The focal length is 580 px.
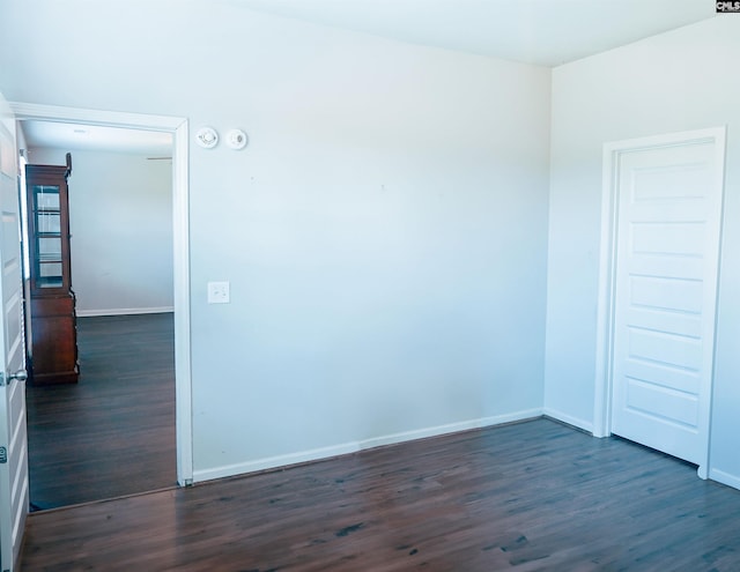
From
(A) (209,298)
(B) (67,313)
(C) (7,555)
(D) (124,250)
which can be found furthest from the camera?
(D) (124,250)

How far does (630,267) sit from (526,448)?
1.45m

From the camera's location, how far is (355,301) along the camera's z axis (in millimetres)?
3789

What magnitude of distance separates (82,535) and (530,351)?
10.7ft

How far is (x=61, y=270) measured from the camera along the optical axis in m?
5.57

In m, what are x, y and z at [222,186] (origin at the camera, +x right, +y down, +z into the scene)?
(-0.84, -0.57, 3.32)

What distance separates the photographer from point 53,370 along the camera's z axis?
5.50 metres

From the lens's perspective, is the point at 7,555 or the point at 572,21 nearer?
the point at 7,555

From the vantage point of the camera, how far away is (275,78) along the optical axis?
3.41m

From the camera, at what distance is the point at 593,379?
425 cm

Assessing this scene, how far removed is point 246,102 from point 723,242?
113 inches

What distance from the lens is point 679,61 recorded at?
3562 mm

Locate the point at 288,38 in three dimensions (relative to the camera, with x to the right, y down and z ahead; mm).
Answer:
(-481, -1459, 3424)

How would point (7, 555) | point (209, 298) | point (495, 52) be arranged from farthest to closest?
point (495, 52), point (209, 298), point (7, 555)

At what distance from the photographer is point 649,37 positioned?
371 centimetres

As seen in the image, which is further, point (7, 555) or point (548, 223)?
point (548, 223)

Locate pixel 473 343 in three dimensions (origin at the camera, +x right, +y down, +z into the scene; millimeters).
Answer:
(769, 429, 4312)

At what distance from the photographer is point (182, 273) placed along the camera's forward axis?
3258 mm

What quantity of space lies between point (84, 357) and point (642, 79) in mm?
6146

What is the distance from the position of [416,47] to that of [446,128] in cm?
57

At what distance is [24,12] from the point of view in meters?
2.80

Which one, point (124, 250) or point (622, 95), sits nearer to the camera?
point (622, 95)

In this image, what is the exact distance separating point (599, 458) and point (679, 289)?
3.98 feet
